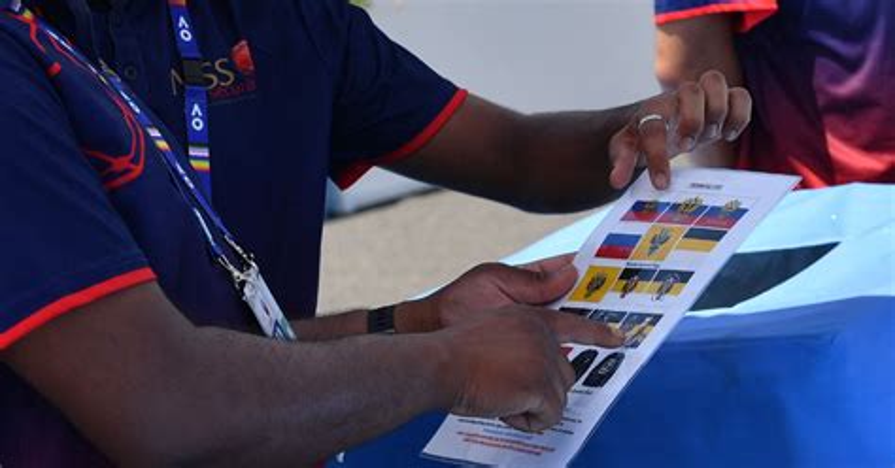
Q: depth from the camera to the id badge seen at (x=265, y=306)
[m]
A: ~2.411 m
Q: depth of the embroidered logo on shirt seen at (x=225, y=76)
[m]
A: ~2.616 m
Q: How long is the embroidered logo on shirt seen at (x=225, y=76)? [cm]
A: ~10.2 cm
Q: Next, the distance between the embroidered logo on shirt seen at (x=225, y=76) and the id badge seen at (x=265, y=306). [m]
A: ~0.343 m
